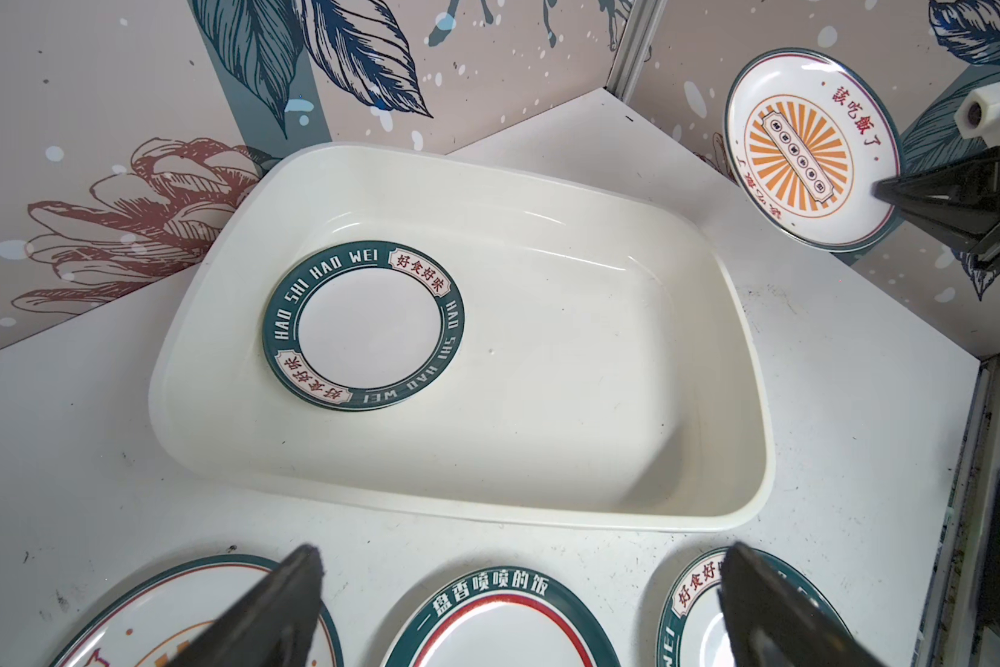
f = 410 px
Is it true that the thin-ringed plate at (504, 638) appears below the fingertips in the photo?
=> Yes.
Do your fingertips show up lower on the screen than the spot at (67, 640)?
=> No.
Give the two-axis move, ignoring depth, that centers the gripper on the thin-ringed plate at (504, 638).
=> 0.4 in left and 9.3 in down.
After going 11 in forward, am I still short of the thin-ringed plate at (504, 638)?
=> No.
